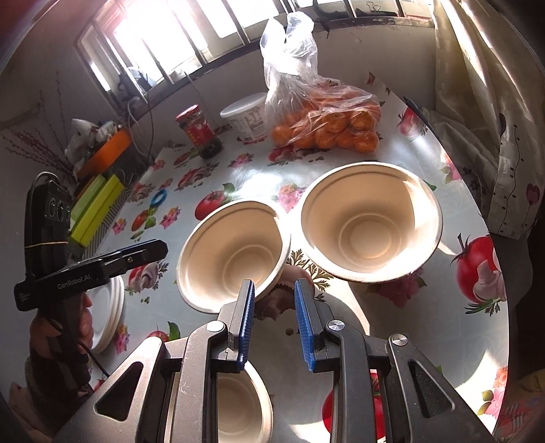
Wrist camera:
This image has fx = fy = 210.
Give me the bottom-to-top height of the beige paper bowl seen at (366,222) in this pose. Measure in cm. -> Its top is 5.2 cm up.
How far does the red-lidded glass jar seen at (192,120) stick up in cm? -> It's 13.1 cm tall.
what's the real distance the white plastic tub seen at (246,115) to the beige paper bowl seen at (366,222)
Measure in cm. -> Somewhere around 33.3 cm.
